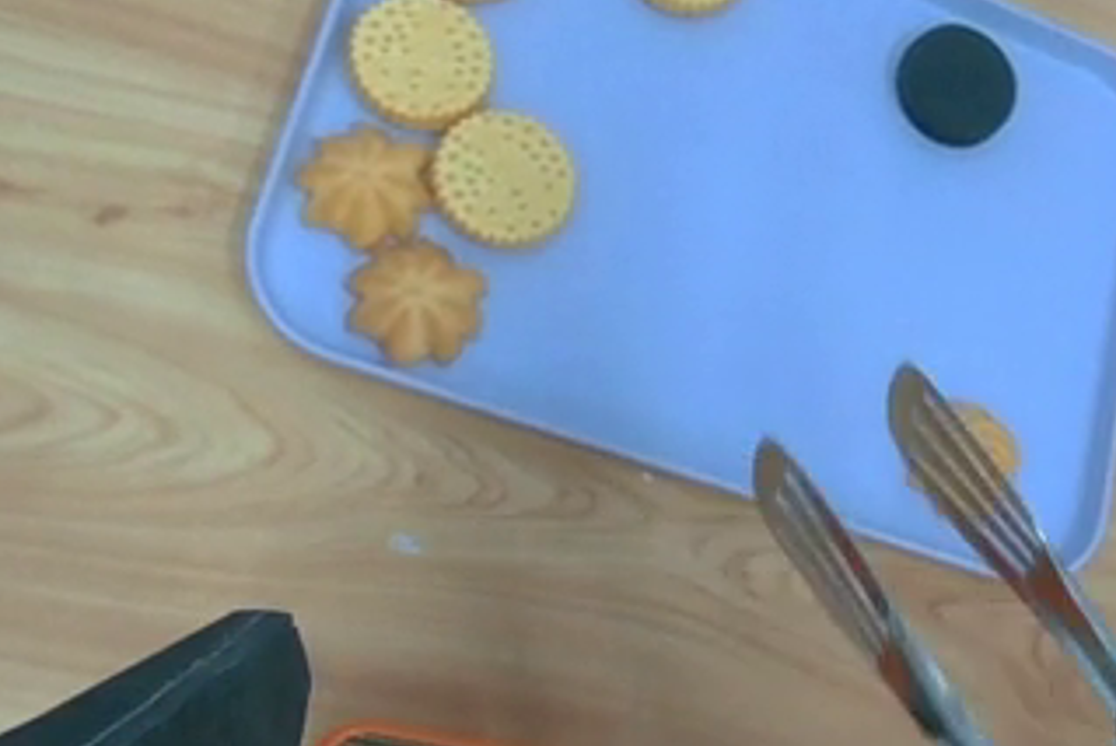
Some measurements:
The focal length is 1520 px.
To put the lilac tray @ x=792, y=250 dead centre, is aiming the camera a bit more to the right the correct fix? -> yes
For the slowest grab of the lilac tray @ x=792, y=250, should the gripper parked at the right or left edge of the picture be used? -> left
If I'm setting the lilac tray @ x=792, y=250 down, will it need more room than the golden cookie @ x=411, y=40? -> yes
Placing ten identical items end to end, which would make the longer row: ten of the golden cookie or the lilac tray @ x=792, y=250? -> the lilac tray
